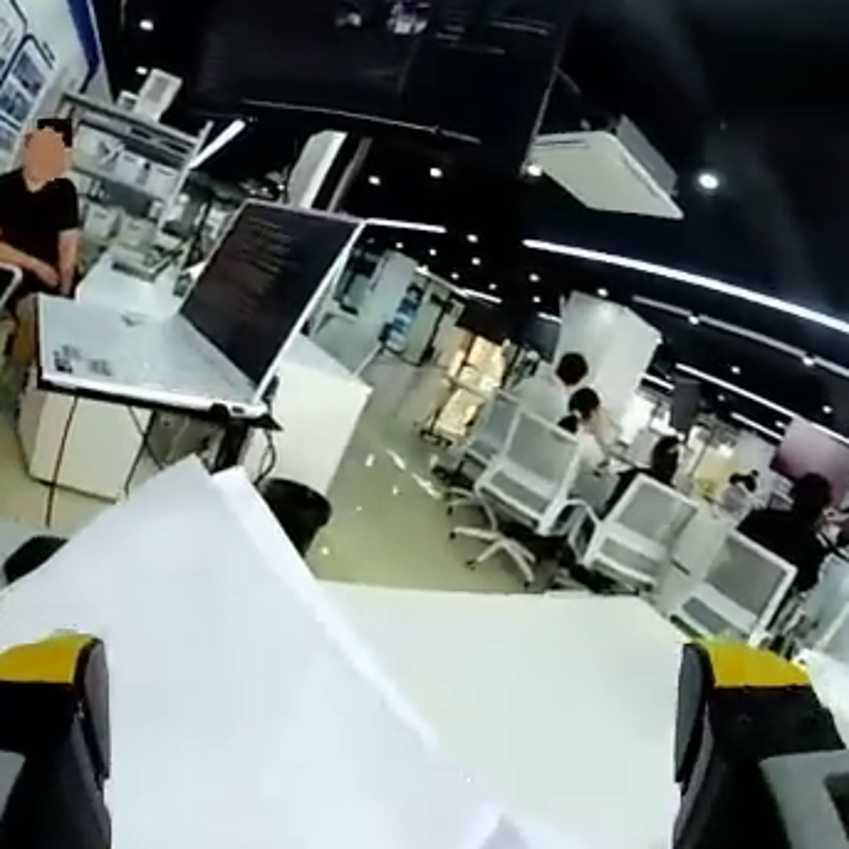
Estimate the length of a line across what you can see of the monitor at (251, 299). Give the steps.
Physical span ≈ 21.3 cm
Endpoints: (219, 349), (308, 212)
Span in the image = sqrt((308 - 219)^2 + (349 - 212)^2) = 163 px
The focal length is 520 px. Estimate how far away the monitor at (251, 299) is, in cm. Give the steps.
Depth = focal length * physical span / span in the image = 520 * 21.3 / 163 = 68.0 cm
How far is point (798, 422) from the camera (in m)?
2.34
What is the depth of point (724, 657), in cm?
8.7
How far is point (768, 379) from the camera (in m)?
4.53
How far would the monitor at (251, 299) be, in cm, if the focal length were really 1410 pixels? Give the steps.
Depth = focal length * physical span / span in the image = 1410 * 21.3 / 163 = 184.3 cm
